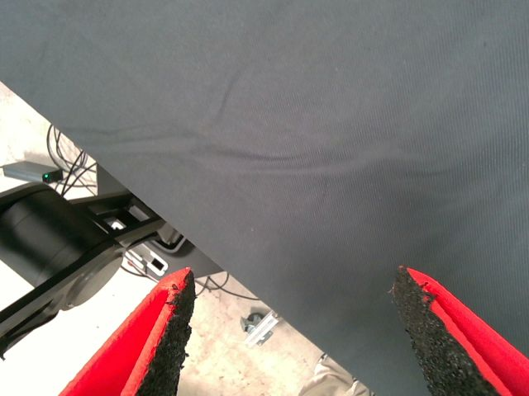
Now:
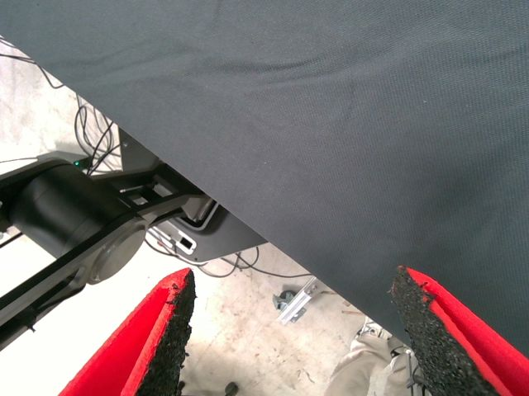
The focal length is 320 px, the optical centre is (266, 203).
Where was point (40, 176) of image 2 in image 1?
[20, 201]
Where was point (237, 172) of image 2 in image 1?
[228, 235]
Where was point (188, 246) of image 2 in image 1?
[160, 267]
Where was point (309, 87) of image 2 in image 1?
[292, 176]
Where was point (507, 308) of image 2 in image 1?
hidden
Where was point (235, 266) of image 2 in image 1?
[204, 287]
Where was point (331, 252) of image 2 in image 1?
[303, 305]
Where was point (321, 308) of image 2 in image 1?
[288, 332]
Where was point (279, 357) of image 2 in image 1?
[244, 380]
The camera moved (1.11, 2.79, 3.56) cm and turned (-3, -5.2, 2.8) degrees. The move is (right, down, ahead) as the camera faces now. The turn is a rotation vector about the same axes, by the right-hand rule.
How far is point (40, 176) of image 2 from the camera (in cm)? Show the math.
Match in image 1: (20, 201)
Lens distortion: small
With the camera's turn undone = (20, 201) rotated by (3, 5.2, -2.8) degrees = (63, 195)
Disparity in x = 63 − 40 = 23 px
Pixels from centre = 63 − 266 = -203 px
Depth = (focal length × move right − pixels from centre × move ahead) / disparity = (320 × 1.11 − (-203) × 3.56) / 23 = (355.2 − (-722.68)) / 23 = 1077.88 / 23 = 46.9 cm
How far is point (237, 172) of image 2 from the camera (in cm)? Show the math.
Match in image 1: (228, 235)
Lens distortion: small
With the camera's turn undone = (228, 235) rotated by (3, 5.2, -2.8) degrees = (258, 219)
Disparity in y = 219 − 172 = 47 px
Pixels from centre = 219 − 203 = 16 px
Depth = (focal length × move down − pixels from centre × move ahead) / disparity = (320 × 2.79 − 16 × 3.56) / 47 = (892.8 − 56.96) / 47 = 835.84 / 47 = 17.8 cm
